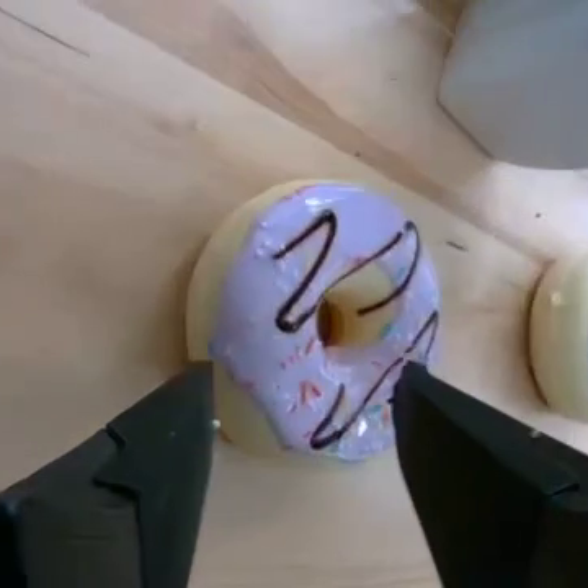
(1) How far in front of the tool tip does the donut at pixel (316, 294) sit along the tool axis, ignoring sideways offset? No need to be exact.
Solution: 3 centimetres ahead.
